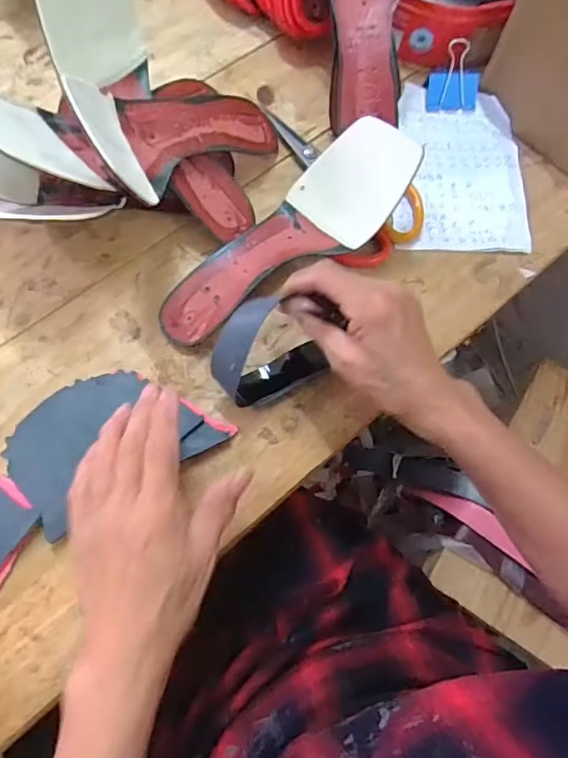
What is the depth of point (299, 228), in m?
0.385
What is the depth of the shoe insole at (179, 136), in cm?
43.2
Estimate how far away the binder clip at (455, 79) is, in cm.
51.2
